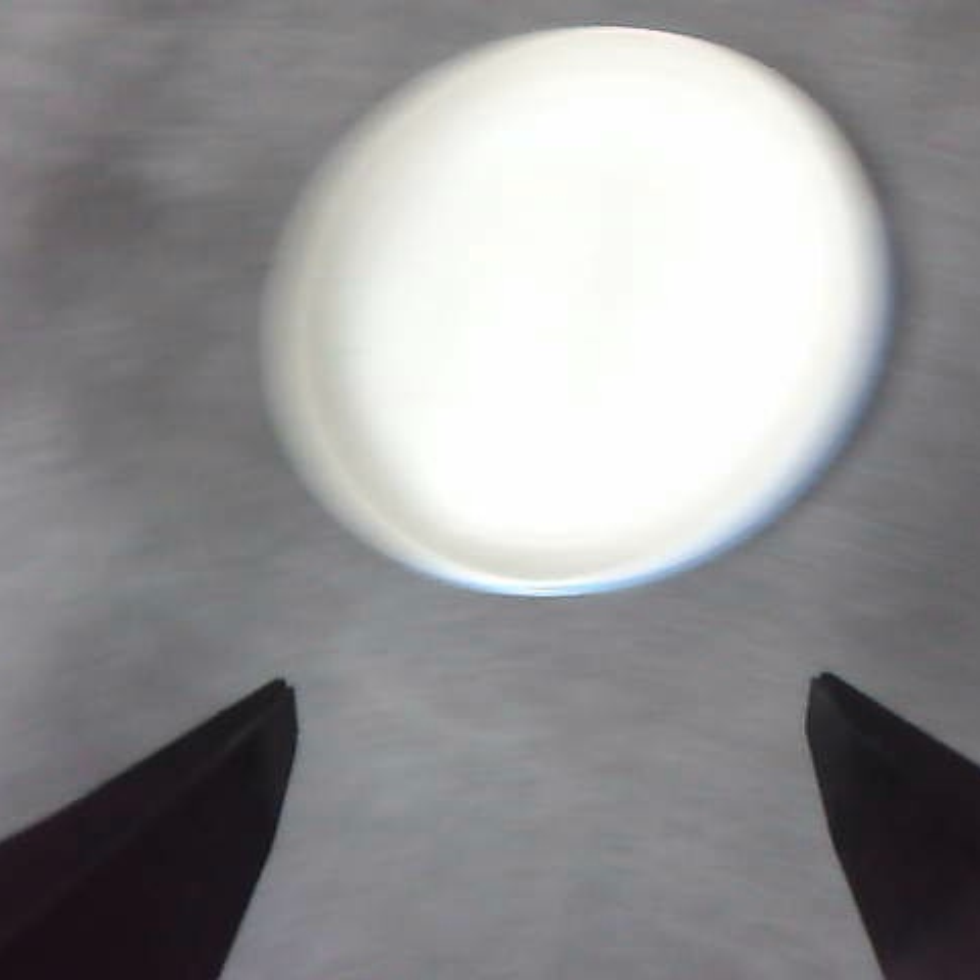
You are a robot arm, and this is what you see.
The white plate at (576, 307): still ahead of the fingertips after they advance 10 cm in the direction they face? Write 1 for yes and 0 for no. 1
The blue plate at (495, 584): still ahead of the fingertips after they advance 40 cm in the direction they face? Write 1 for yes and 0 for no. 0
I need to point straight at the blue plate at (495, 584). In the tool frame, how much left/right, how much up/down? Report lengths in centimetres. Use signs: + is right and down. -2, 7
